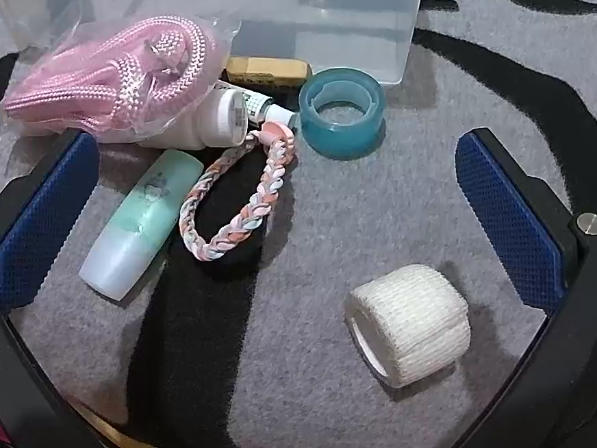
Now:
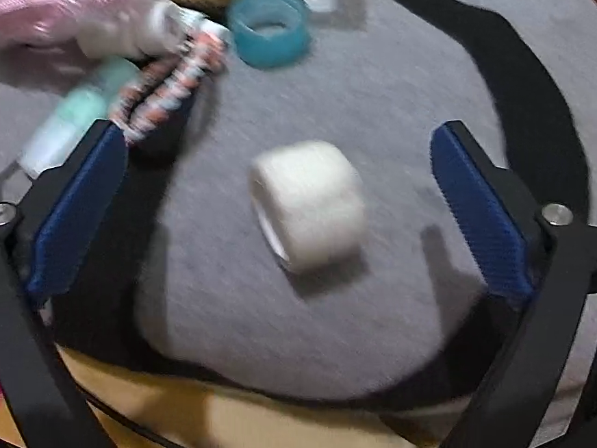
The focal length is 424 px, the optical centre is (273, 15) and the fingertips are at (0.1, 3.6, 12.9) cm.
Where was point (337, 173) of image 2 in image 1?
[444, 305]
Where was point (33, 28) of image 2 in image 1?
[81, 123]
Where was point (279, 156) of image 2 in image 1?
[383, 288]
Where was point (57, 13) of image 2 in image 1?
[111, 112]
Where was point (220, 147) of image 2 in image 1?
[300, 254]
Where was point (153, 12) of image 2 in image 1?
[218, 107]
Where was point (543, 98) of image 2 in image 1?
out of view
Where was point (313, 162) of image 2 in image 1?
[421, 296]
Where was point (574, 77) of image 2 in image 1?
out of view
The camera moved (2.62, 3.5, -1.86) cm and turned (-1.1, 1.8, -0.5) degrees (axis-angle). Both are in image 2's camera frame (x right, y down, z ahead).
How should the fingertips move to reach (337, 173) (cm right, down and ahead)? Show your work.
Same point in image 1: (444, 305)
Lens distortion: too large to triangulate
Depth by eye ≈ 11.1 cm
Right of the camera ≈ 1.8 cm
Down from the camera ≈ 4.4 cm
Offset = (right, down, depth) − fingertips = (1.8, 4.4, 11.1) − (0.1, 3.6, 12.9) = (1.7, 0.8, -1.8) cm
Between the fingers? yes
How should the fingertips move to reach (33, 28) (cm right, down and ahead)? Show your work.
Same point in image 1: (81, 123)
Lens distortion: too large to triangulate
Depth by eye ≈ 17.6 cm
Right of the camera ≈ -11.2 cm
Down from the camera ≈ 0.6 cm
Offset = (right, down, depth) − fingertips = (-11.2, 0.6, 17.6) − (0.1, 3.6, 12.9) = (-11.3, -3.0, 4.7) cm
Between the fingers? no
